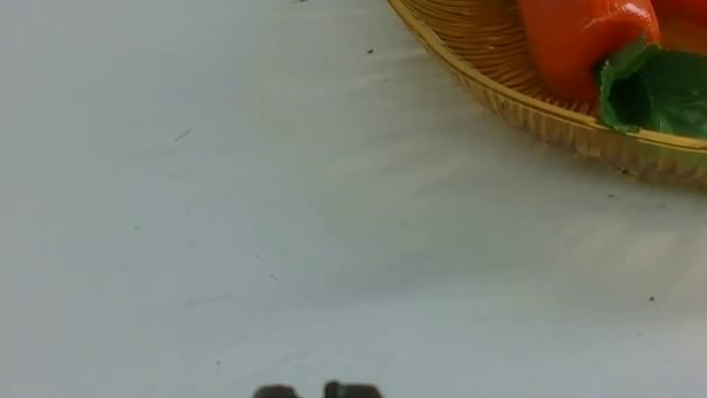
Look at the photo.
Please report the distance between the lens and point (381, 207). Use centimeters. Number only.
33.3
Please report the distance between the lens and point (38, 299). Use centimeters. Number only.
30.4
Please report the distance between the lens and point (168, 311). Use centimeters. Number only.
30.1
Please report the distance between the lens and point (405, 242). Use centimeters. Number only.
32.3
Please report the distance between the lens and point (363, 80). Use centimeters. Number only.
38.3
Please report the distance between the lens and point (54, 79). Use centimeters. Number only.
38.5
